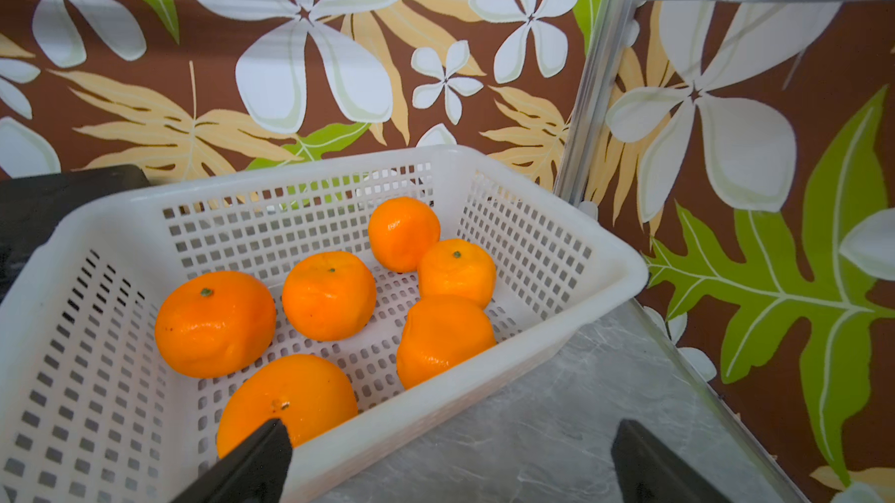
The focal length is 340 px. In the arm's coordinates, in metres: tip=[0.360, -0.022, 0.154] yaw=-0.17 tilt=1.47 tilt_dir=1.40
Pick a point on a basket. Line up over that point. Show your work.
Basket: pixel (614, 263)
Where the gripper would land: below the picture
Error right in the picture ≈ 0.120 m
Error up in the picture ≈ 0.148 m
Picture right, in the arm's axes = (cos(yaw), sin(yaw)) = (cos(-0.17), sin(-0.17)) = (0.986, -0.169)
Picture up, in the arm's axes = (-sin(yaw), cos(yaw)) = (0.169, 0.986)
Move = error right × picture right + error up × picture up = 0.120 × (0.986, -0.169) + 0.148 × (0.169, 0.986) = (0.143, 0.126) m
Target = tip + move = (0.360, -0.022) + (0.143, 0.126) = (0.503, 0.104) m
Distance to move = √(0.143² + 0.126²) = 0.191 m
Already lined up (within 0.02 m)? 0.191 ≥ 0.02, so no
